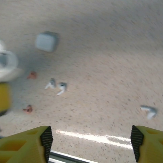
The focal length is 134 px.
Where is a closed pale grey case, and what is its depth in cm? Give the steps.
Pixel: (47, 41)
Endpoints: (35, 38), (58, 43)
Size in the image = √((58 - 35)² + (43 - 38)²) = 24 px
Actual size ≈ 6.1 cm
Depth = focal length × actual size / size in the image = 134 × 6.1 / 24 = 34.1 cm
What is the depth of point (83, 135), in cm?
32.0
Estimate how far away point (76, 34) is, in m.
0.34
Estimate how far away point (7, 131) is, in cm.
40.1
